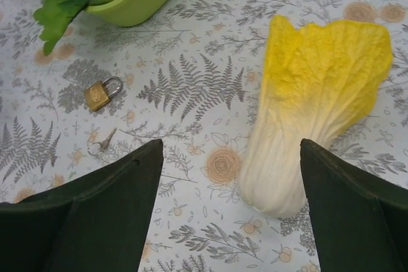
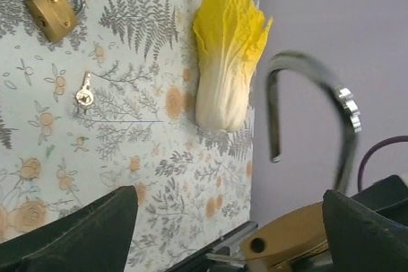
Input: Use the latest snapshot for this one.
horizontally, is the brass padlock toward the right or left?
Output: left
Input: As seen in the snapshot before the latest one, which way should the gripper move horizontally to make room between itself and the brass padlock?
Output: right
